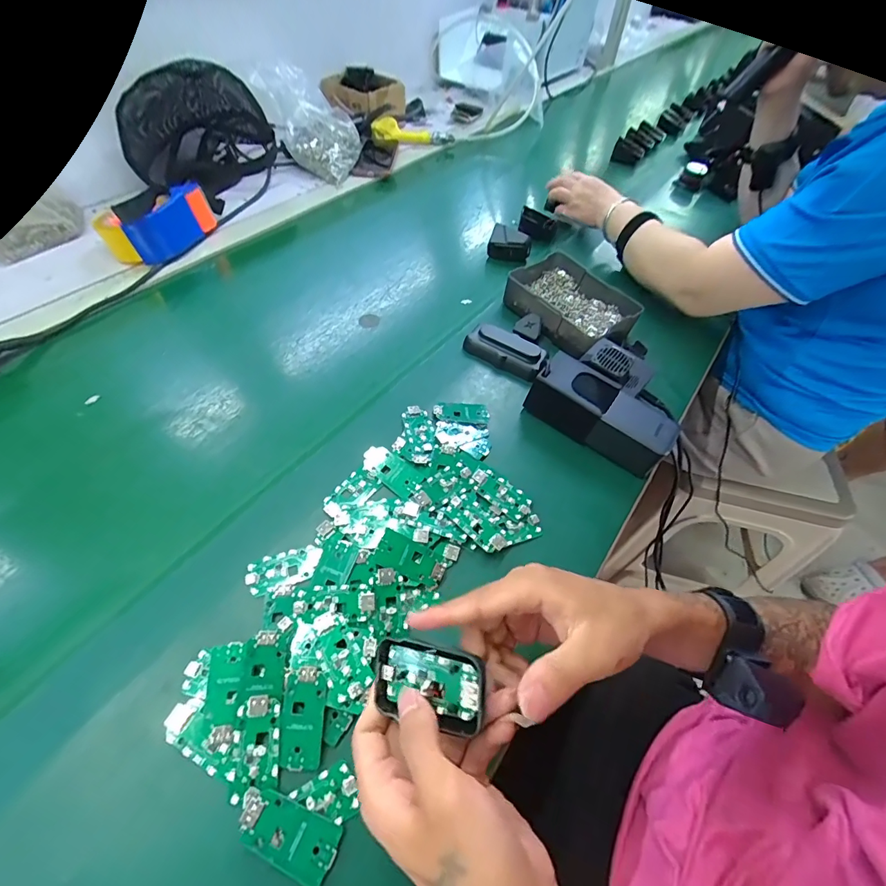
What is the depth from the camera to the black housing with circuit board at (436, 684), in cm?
24.8
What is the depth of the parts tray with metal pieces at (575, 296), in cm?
59.1
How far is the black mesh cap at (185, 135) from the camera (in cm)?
72.7
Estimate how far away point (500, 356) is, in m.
0.523
